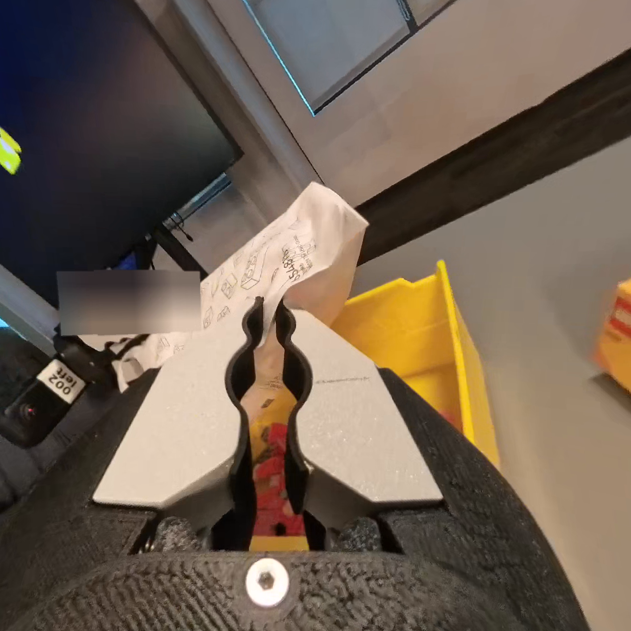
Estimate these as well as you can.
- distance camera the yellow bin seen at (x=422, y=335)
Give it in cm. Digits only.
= 34.1
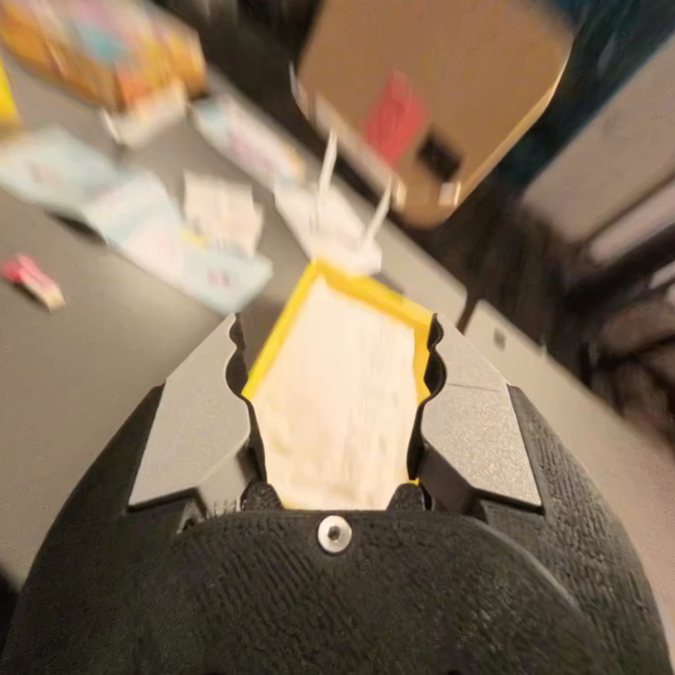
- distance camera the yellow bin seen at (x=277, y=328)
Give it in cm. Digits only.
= 30.9
